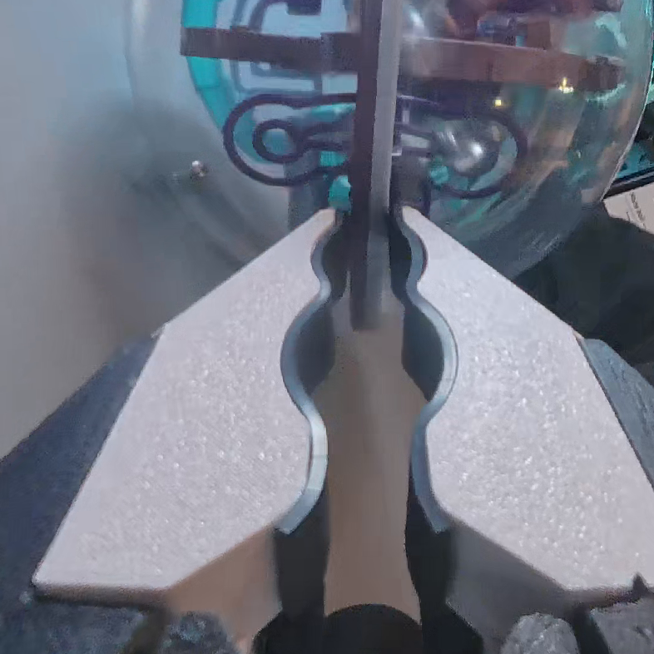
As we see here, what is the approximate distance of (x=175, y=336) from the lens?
0.10 m

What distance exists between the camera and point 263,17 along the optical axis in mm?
141

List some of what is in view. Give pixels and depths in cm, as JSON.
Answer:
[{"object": "maze ball", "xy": [391, 31], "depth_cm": 12.0}]

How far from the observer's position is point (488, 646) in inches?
3.15

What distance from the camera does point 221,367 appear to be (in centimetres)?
9.3

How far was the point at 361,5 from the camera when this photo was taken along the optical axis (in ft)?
0.39

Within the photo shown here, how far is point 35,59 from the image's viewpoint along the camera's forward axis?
18.5 centimetres

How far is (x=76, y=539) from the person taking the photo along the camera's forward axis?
2.84 inches

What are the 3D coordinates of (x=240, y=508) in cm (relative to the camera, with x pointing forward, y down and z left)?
(7.4, 1.9, 0.9)

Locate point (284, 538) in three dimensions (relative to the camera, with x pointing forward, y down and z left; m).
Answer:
(0.072, 0.022, 0.004)

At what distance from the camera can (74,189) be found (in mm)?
180
